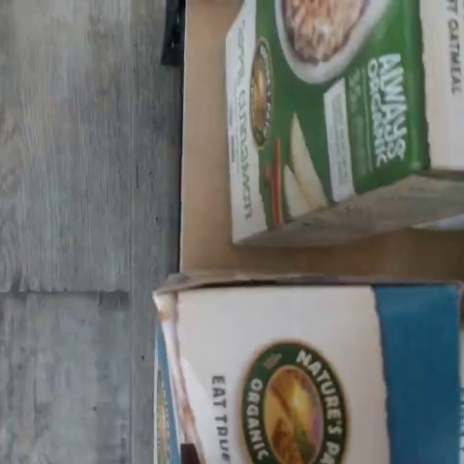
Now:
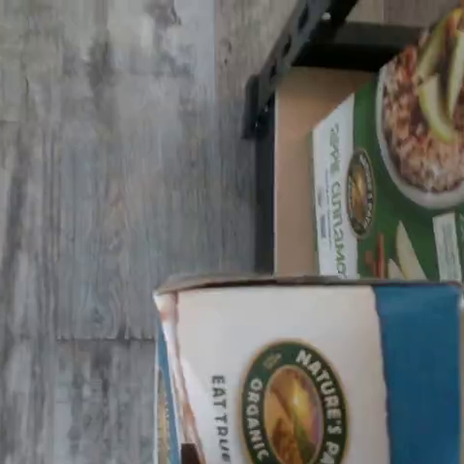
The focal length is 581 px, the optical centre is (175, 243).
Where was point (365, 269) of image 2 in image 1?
[265, 187]
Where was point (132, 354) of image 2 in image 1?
[28, 308]
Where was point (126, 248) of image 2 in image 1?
[23, 188]
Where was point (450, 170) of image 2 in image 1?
[341, 20]
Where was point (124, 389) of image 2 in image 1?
[18, 349]
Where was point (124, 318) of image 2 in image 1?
[19, 267]
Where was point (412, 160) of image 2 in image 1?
[305, 27]
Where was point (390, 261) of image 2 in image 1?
[286, 167]
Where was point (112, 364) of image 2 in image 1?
[4, 320]
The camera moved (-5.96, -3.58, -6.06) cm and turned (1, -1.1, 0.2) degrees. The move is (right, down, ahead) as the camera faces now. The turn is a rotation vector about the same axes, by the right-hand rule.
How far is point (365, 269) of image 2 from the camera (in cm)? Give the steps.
Same point in image 1: (265, 187)
Lens distortion: small
Without the rotation = (265, 187) rotated by (-1, 1.1, -0.2) degrees = (276, 197)
Shift in x = 276 - 365 = -89 px
Pixels from centre = 276 - 175 = 101 px
Depth = (focal length × move right - pixels from centre × move ahead) / shift = (581 × (-5.96) - 101 × (-6.06)) / (-89) = (-3462.76 - (-612.06)) / (-89) = -2850.7 / (-89) = 32.0 cm
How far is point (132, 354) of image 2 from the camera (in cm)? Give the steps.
Same point in image 1: (28, 308)
Lens distortion: small
Without the rotation = (28, 308) rotated by (-1, 1.1, -0.2) degrees = (40, 318)
Shift in x = 40 - 132 = -92 px
Pixels from centre = 40 - 175 = -135 px
Depth = (focal length × move right - pixels from centre × move ahead) / shift = (581 × (-5.96) - (-135) × (-6.06)) / (-92) = (-3462.76 - 818.1) / (-92) = -4280.86 / (-92) = 46.5 cm
